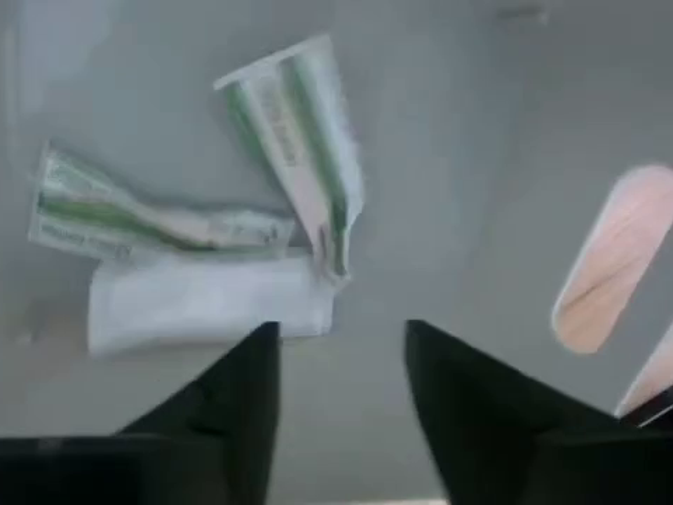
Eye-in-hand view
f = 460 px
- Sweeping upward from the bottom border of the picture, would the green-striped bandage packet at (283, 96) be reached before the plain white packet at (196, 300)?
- No
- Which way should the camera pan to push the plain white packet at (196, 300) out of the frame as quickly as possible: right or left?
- Right
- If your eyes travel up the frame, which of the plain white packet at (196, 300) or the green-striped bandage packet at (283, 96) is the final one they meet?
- The green-striped bandage packet
